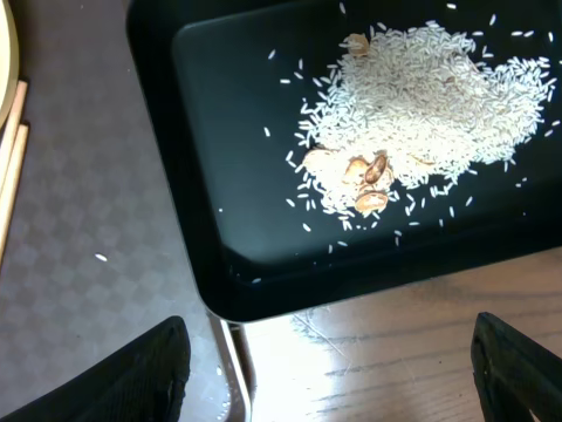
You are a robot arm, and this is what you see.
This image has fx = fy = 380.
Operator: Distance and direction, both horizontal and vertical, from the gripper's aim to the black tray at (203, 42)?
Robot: That's 74 mm left and 68 mm up.
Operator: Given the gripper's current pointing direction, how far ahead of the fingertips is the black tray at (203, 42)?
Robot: Estimated 179 mm.
